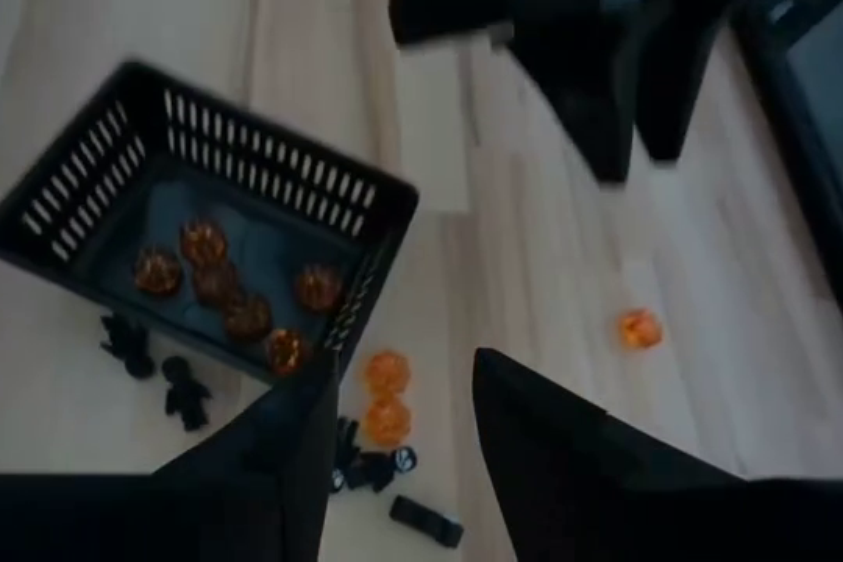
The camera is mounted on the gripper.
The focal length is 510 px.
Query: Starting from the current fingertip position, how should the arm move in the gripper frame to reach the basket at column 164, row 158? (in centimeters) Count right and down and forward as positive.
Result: [-11.5, -2.3, 18.6]
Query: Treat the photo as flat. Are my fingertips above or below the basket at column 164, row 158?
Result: below
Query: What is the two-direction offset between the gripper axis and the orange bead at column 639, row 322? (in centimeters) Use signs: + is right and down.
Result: [15.2, 6.7]
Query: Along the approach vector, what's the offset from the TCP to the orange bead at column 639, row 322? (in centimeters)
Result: 16.8
